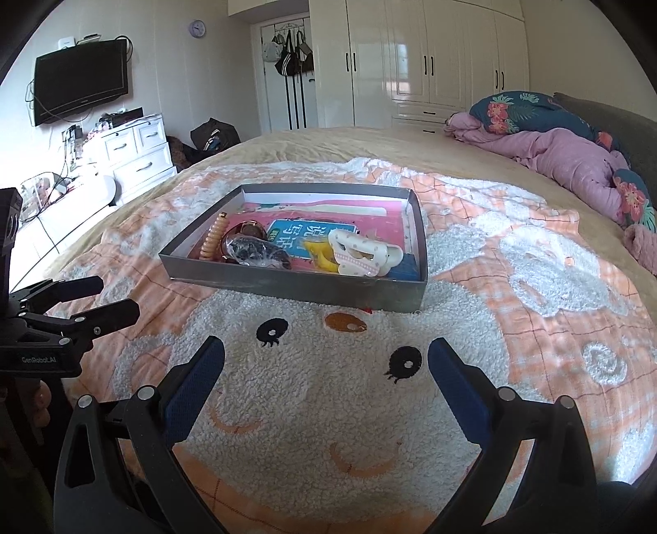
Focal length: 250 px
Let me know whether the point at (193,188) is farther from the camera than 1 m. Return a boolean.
False
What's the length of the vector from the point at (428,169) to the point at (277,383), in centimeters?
Around 63.2 cm, point to point.
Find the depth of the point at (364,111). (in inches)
The camera is 89.2 in from the point at (364,111).
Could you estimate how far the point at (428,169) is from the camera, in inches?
Roughly 23.4 in from the viewpoint.
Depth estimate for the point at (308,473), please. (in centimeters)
11.4 cm, roughly.
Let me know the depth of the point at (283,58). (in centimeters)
238.6 cm.
